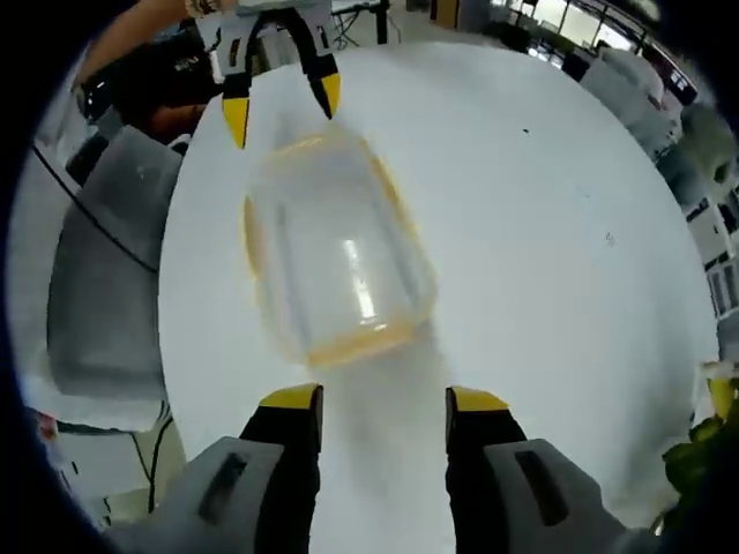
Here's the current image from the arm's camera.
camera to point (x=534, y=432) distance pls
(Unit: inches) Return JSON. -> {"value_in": 6.4}
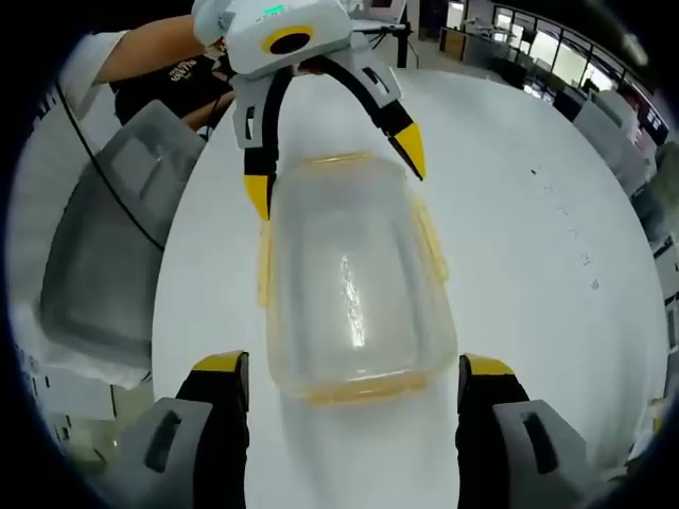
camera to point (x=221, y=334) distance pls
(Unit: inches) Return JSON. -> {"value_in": 7.4}
